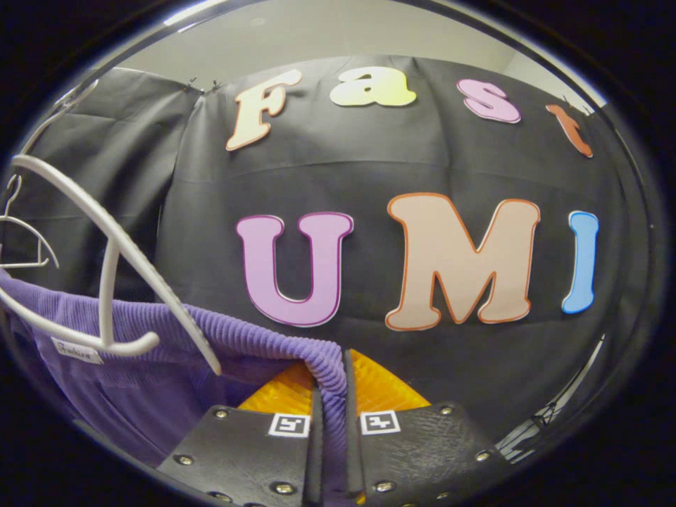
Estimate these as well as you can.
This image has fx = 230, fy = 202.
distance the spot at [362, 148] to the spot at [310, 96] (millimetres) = 301
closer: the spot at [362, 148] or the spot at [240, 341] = spot at [240, 341]
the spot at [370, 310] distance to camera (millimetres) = 420
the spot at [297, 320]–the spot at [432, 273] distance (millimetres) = 291
